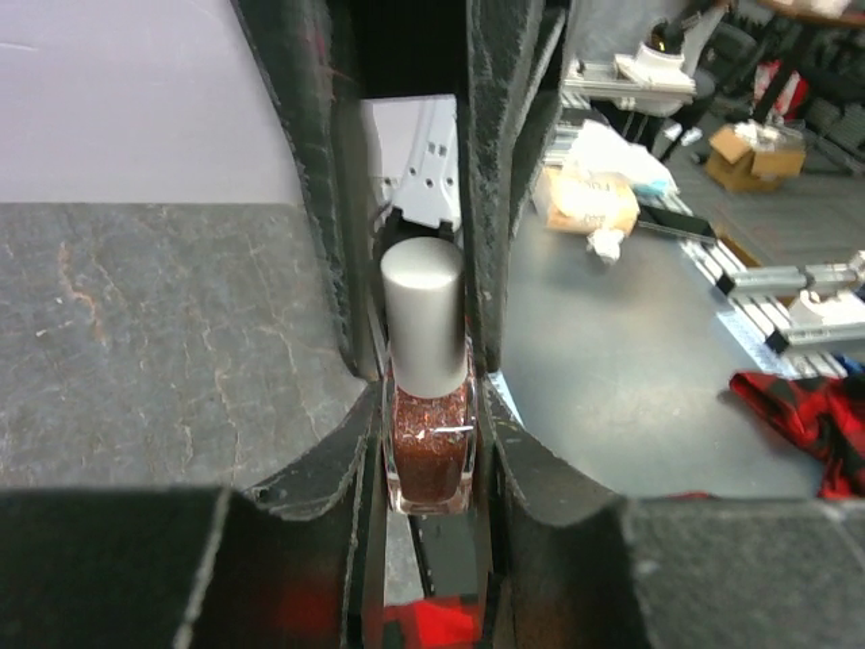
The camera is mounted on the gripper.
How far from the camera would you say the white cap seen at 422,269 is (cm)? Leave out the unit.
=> 9.4
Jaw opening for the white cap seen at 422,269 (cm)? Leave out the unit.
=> 1.5
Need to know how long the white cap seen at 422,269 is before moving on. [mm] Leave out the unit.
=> 33
